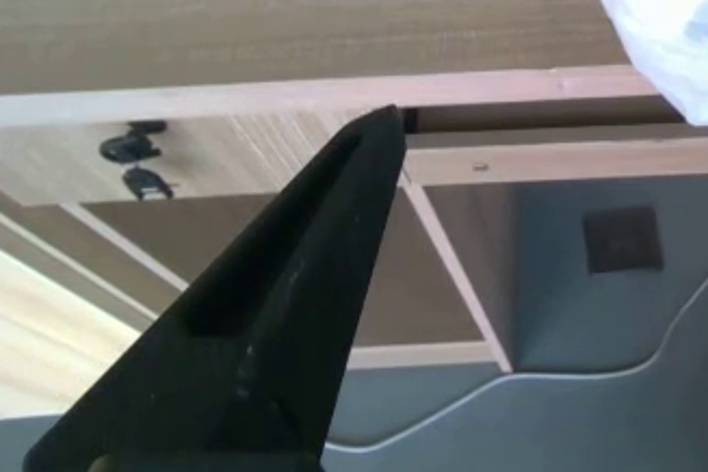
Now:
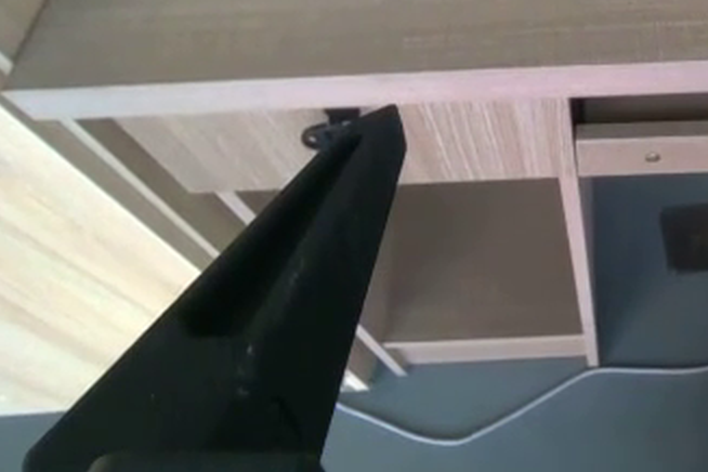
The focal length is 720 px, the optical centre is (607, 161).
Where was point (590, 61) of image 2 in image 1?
[372, 73]
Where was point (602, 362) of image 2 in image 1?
[516, 368]
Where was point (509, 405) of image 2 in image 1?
[422, 411]
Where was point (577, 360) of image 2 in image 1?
[487, 366]
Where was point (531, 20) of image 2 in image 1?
[322, 32]
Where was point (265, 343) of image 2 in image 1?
on the gripper
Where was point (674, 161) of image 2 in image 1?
[506, 169]
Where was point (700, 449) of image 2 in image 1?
[609, 454]
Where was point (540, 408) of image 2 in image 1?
[452, 413]
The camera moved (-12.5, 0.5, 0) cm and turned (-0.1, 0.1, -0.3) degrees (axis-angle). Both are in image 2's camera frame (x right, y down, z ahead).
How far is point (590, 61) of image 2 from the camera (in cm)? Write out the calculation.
Same point in image 1: (372, 73)
Lens distortion: small
Corrected for the turn = (372, 73) rotated by (0.1, -0.1, 0.3) degrees = (371, 70)
Disparity in x = 371 - 590 = -219 px
Pixels from centre = 371 - 607 = -236 px
Depth = (focal length * move right - pixels from centre * move ahead) / disparity = (720 * (-12.5) - (-236) * 0) / (-219) = (-9000 - 0) / (-219) = -9000 / (-219) = 41.1 cm
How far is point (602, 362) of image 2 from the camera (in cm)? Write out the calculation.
Same point in image 1: (516, 368)
Lens distortion: small
Corrected for the turn = (516, 368) rotated by (0.1, -0.1, 0.3) degrees = (514, 366)
Disparity in x = 514 - 602 = -88 px
Pixels from centre = 514 - 607 = -93 px
Depth = (focal length * move right - pixels from centre * move ahead) / disparity = (720 * (-12.5) - (-93) * 0) / (-88) = (-9000 - 0) / (-88) = -9000 / (-88) = 102.3 cm
